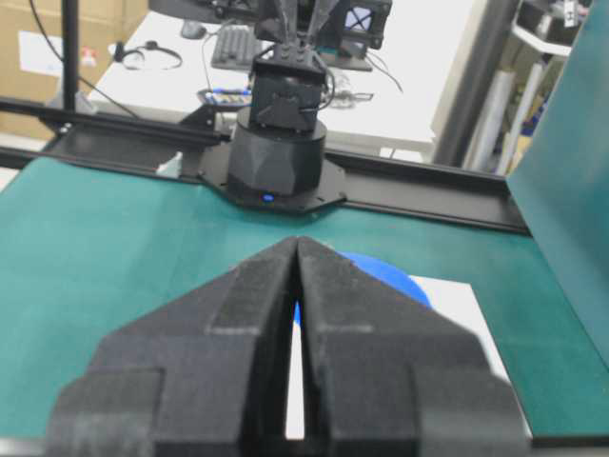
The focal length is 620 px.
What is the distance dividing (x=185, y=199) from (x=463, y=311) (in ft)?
1.003

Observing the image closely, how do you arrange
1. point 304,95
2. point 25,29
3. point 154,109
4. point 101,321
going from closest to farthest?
point 101,321
point 304,95
point 154,109
point 25,29

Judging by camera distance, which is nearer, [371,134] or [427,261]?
[427,261]

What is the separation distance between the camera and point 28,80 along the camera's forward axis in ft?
6.204

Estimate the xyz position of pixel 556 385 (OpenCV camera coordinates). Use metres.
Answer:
(0.212, 0.122, 0.512)

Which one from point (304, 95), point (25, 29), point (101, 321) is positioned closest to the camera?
point (101, 321)

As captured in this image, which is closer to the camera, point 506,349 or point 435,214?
point 506,349

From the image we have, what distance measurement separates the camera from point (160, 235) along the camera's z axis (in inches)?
23.28

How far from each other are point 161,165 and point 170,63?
0.415 metres

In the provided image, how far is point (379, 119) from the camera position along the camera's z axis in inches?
40.57

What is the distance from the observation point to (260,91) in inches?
23.40

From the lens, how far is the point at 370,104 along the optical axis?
108.7 centimetres

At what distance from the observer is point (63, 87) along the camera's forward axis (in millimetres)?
751

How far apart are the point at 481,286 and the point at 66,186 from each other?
44.4 centimetres

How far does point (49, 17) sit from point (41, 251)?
1.369 metres

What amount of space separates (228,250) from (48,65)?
156.2 centimetres

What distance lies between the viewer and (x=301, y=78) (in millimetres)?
587

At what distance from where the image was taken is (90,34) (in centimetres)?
174.5

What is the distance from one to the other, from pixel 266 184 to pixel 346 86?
1.852ft

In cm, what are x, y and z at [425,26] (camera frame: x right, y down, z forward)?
(37.6, -63.5, 185.9)

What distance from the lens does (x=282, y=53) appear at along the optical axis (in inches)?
22.78

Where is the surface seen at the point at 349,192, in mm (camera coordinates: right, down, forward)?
(60, -54, 753)

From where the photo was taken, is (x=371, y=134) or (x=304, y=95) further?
(x=371, y=134)
